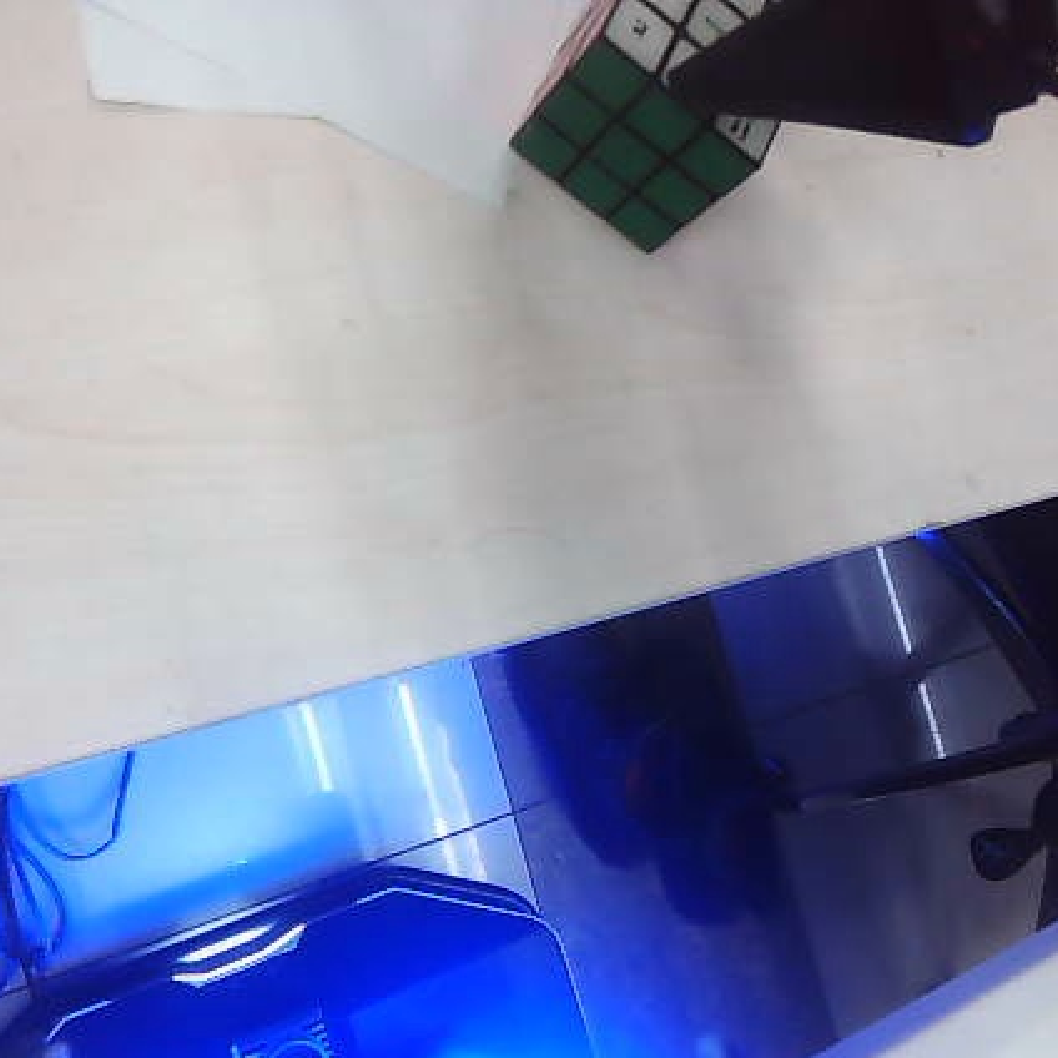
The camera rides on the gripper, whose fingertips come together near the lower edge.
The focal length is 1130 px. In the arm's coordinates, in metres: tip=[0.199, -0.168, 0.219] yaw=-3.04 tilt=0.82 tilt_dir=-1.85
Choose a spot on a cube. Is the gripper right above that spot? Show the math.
Cube: at (630, 138)
Where the gripper would land: (42, 887)
Gap right in the picture ≈ 0.111 m
Gap up in the picture ≈ 0.223 m
Picture right, in the arm's axes = (cos(yaw), sin(yaw)) = (cos(-3.04), sin(-3.04)) = (-0.995, -0.101)
Picture up, in the arm's axes = (-sin(yaw), cos(yaw)) = (0.101, -0.995)
Move = gap right · picture right + gap up · picture up = 0.111 · (-0.995, -0.101) + 0.223 · (0.101, -0.995) = (-0.088, -0.233) m
Goal = tip + move = (0.199, -0.168) + (-0.088, -0.233) = (0.111, -0.401) m
Length of the move = √((-0.088)² + (-0.233)²) = 0.249 m
Lined up (within 0.02 m)? 0.249 ≥ 0.02, so no
